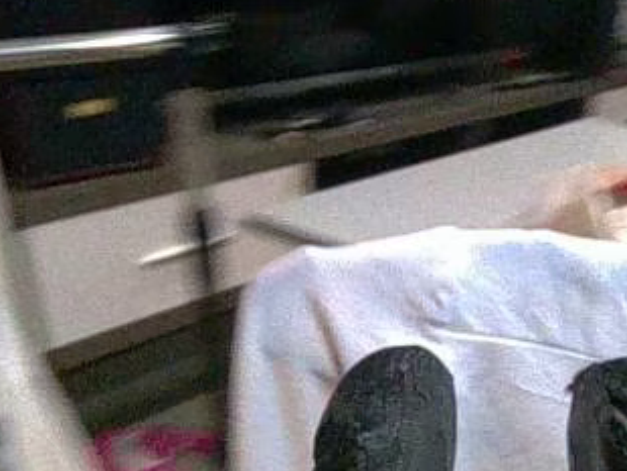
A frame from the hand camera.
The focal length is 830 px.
Seen from the camera, of pixel [21, 366] and pixel [352, 374] the further one is pixel [21, 366].
Seen from the camera, of pixel [399, 405] and pixel [7, 393] the further one is pixel [7, 393].
The camera sees pixel [452, 423] at a depth of 0.086 metres.
Taking depth into account, pixel [21, 366] and pixel [7, 393] are 0.020 metres apart.
Pixel [352, 374] lies at a distance from pixel [452, 423] of about 0.014 metres.
